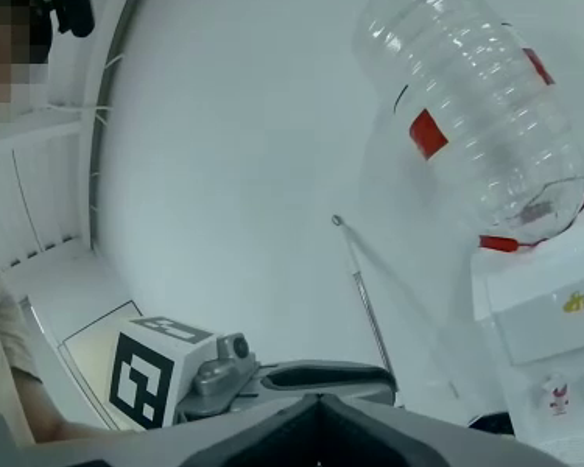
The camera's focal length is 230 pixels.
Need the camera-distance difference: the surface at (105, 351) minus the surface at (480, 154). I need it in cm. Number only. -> 171.8
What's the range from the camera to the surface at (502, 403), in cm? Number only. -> 46.3
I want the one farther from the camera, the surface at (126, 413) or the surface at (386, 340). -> surface at (386, 340)
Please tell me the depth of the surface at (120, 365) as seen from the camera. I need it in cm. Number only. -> 11.9
